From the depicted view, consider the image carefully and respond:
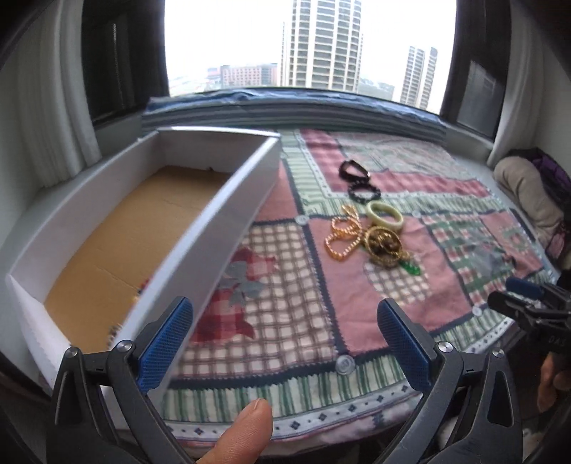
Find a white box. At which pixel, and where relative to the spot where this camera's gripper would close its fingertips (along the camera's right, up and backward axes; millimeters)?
(221, 221), offset (-71, 51, -114)

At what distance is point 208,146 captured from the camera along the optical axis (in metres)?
0.419

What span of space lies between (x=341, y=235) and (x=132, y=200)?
42.3cm

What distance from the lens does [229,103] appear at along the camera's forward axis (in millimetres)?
582

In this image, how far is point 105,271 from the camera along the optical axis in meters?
0.261

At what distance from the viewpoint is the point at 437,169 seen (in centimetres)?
56.4

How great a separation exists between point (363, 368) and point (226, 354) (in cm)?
15.1

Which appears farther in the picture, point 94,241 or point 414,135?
point 414,135

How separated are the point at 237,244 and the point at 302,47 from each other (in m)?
0.778

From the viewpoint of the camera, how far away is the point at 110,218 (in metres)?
0.343

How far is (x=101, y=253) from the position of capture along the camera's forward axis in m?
0.283

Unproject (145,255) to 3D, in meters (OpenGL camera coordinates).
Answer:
(-0.212, -0.030, -0.290)

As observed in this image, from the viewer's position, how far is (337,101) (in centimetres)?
62.2

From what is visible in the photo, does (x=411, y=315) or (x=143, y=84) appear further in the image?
(x=143, y=84)

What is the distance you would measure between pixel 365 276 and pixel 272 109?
578mm

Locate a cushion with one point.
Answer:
(527, 186)

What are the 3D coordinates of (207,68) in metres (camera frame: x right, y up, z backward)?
(-0.282, 0.621, -0.605)

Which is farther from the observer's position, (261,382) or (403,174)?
(403,174)

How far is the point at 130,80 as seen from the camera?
1.705 ft
